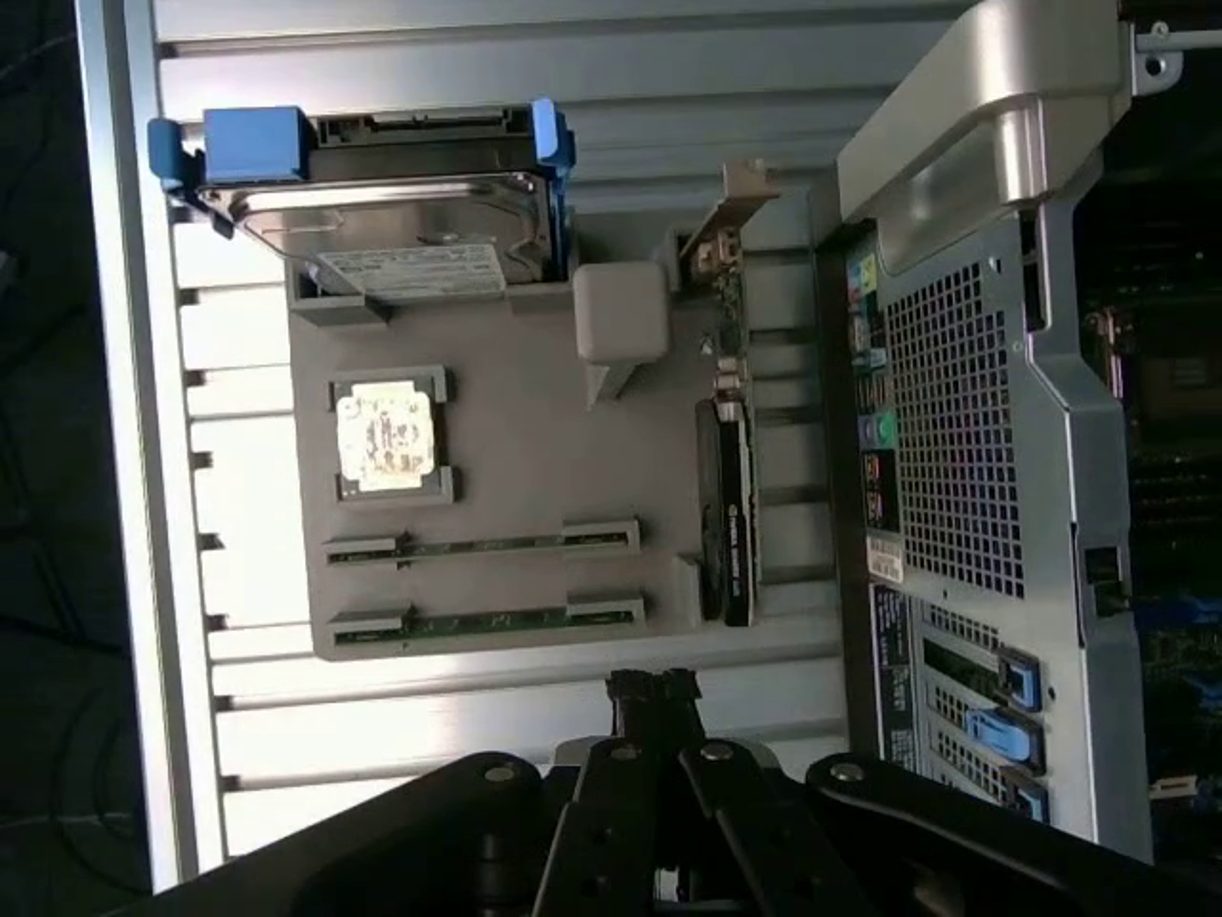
How wide is the processor chip from the gripper's point of view?
=> Approximately 4.5 centimetres
What distance separates the processor chip from the camera?
=> Approximately 34.6 centimetres
